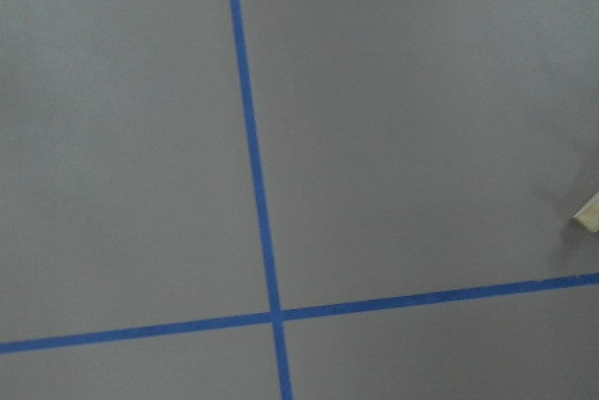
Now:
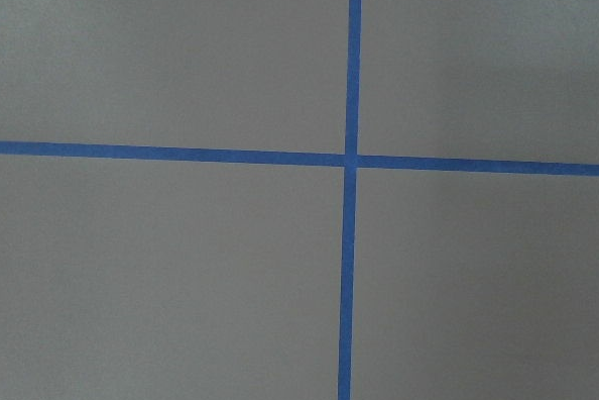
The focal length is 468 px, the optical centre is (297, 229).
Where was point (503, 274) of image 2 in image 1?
[433, 399]
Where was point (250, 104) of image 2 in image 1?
[185, 281]
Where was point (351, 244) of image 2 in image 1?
[288, 391]
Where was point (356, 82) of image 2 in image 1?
[272, 247]
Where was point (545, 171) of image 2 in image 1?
[454, 297]
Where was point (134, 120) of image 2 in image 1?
[93, 310]
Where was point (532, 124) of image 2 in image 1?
[435, 257]
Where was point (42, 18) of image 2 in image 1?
[13, 239]
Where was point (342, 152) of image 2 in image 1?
[268, 310]
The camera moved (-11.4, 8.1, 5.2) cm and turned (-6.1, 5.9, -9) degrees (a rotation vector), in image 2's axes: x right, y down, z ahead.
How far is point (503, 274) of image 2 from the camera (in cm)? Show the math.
Same point in image 1: (433, 399)
Lens distortion: small
With the camera's turn undone = (433, 399) rotated by (6.1, -5.9, 9) degrees = (356, 356)
Disparity in x = 356 - 503 = -147 px
Pixels from centre = 356 - 297 = 59 px
Depth = (focal length × move right - pixels from centre × move ahead) / disparity = (468 × (-11.4) - 59 × 5.2) / (-147) = (-5335.2 - 306.8) / (-147) = -5642 / (-147) = 38.4 cm
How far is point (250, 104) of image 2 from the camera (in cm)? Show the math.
Same point in image 1: (185, 281)
Lens distortion: small
With the camera's turn undone = (185, 281) rotated by (6.1, -5.9, 9) degrees = (130, 209)
Disparity in x = 130 - 250 = -120 px
Pixels from centre = 130 - 297 = -167 px
Depth = (focal length × move right - pixels from centre × move ahead) / disparity = (468 × (-11.4) - (-167) × 5.2) / (-120) = (-5335.2 - (-868.4)) / (-120) = -4466.8 / (-120) = 37.2 cm
